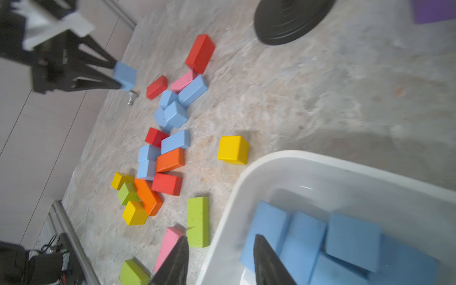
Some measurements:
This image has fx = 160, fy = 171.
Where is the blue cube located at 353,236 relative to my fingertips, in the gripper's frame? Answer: 10.0 cm to the right, 2.0 cm down and 2.0 cm forward
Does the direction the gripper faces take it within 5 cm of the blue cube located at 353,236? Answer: no
